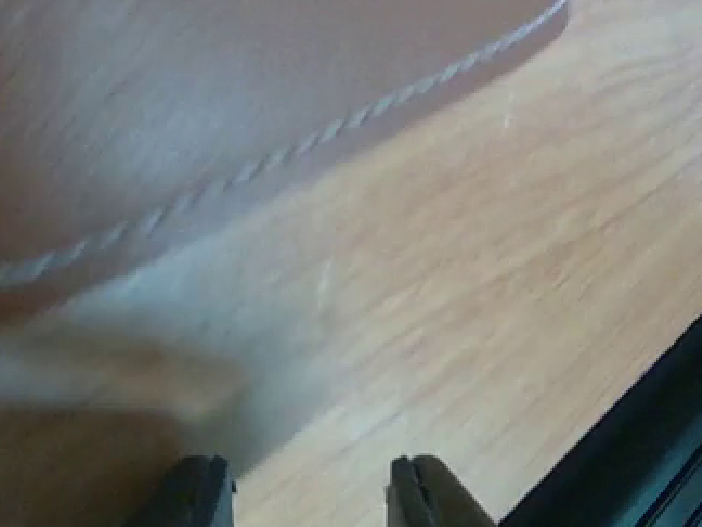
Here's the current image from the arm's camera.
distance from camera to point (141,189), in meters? 0.060
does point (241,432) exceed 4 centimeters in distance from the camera yes
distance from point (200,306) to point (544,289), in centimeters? 7.7
